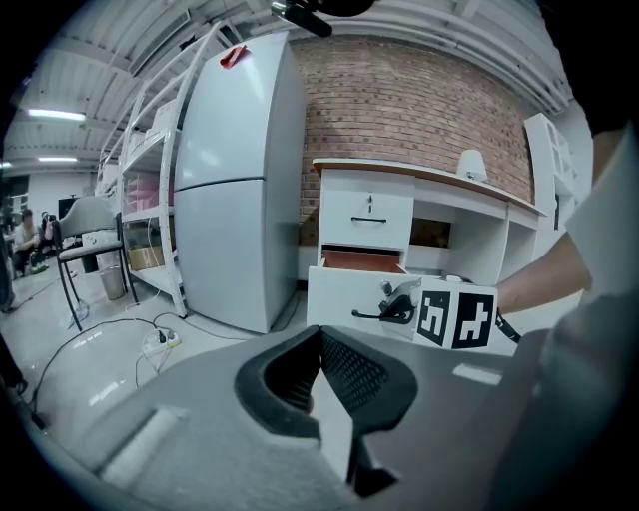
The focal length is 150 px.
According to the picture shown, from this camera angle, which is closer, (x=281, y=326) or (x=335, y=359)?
(x=335, y=359)

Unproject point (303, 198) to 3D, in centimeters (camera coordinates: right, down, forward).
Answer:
(-12.3, -41.2, 106.9)

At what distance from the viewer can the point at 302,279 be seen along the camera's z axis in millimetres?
1157

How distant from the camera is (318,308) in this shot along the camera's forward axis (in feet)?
1.019

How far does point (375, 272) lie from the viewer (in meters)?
0.278

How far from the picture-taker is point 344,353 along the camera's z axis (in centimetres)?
7.8

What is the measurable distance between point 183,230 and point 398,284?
2.879 feet

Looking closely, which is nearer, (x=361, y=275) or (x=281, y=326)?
(x=361, y=275)

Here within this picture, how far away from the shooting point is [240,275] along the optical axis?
1.862 ft

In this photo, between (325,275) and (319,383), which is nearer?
(325,275)

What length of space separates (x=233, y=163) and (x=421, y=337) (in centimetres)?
69.9

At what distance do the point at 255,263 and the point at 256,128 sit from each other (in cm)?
50.8

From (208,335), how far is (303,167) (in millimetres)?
1203

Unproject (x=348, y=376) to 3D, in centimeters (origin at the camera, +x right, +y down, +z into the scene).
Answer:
(1.7, 7.2, 7.4)

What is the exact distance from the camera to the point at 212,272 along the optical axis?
1.948ft

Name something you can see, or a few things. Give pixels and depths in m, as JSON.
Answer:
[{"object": "pale fridge", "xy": [235, 181], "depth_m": 0.485}]

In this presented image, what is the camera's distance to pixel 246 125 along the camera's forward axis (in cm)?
43.3

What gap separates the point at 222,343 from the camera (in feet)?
1.854
